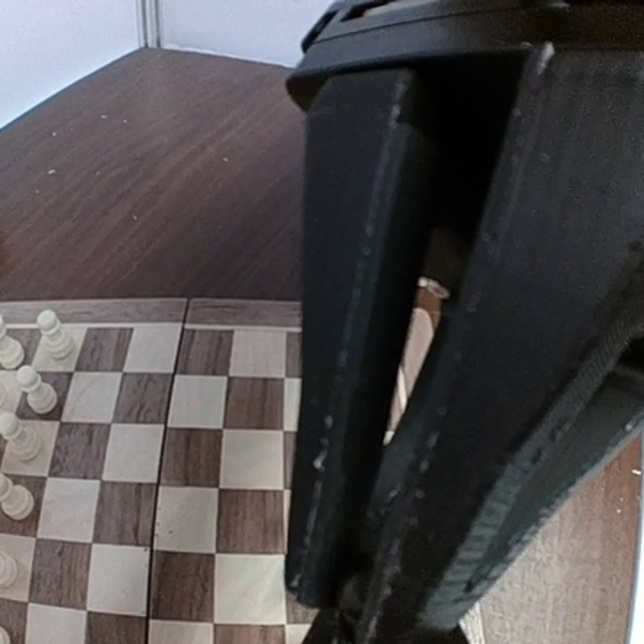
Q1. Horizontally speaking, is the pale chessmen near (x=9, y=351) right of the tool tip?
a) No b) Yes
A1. a) No

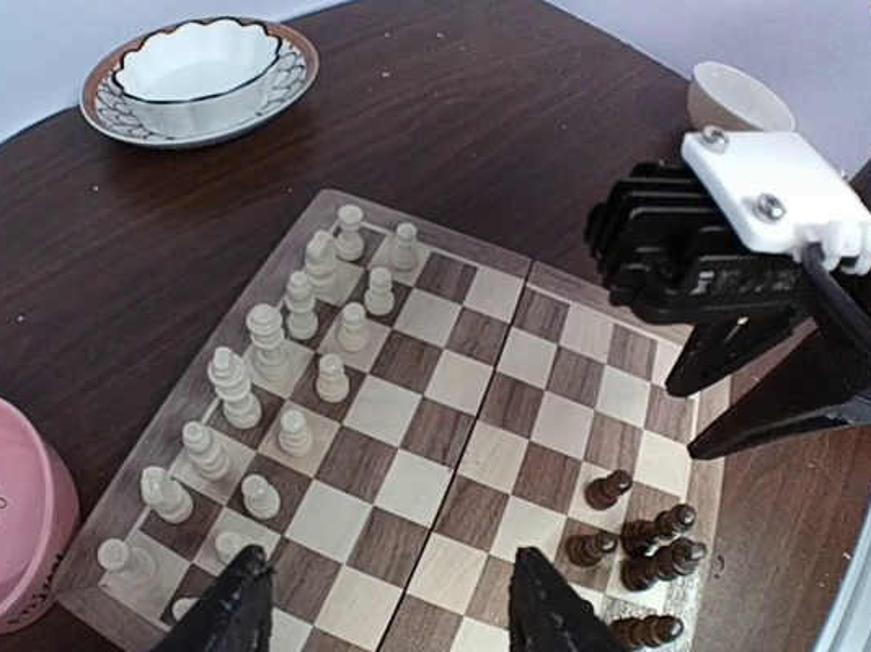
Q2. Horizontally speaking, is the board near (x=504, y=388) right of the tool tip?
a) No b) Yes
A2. b) Yes

